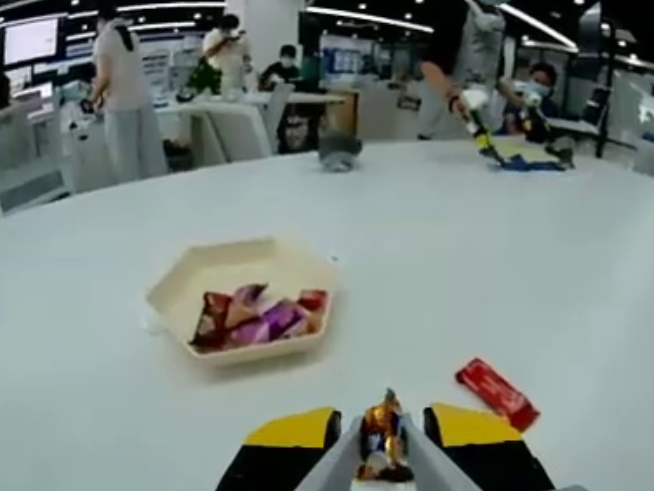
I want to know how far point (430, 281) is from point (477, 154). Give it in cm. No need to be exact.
approximately 89 centimetres
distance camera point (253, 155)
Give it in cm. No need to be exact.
approximately 113 centimetres
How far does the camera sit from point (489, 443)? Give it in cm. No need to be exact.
approximately 7 centimetres
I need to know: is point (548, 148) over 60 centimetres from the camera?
yes
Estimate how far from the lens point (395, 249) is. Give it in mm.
approximately 538 millimetres
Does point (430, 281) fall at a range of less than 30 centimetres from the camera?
no
